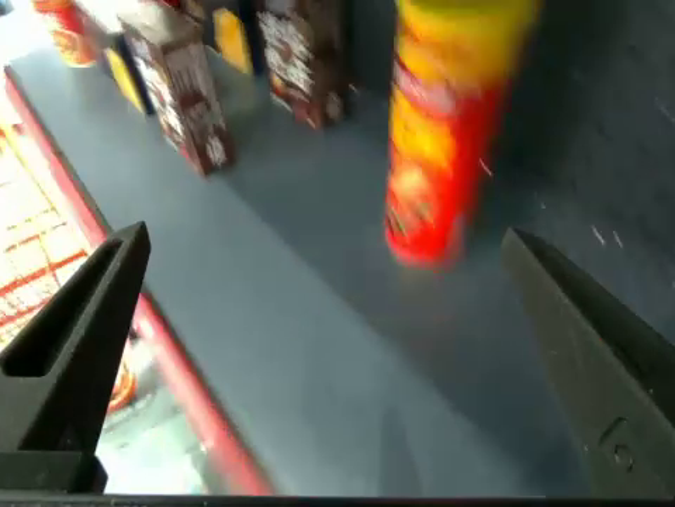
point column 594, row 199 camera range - 36.3 cm.
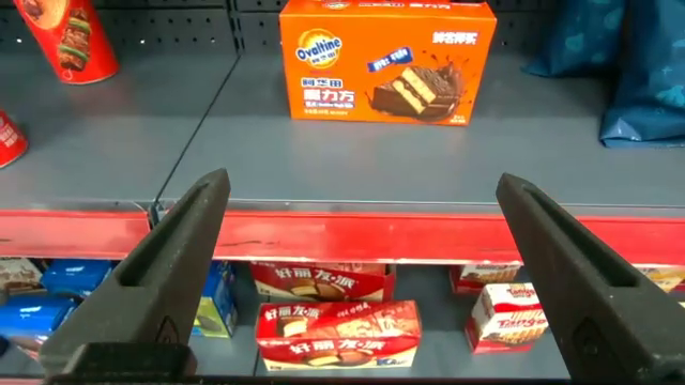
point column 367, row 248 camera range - 27.4 cm.
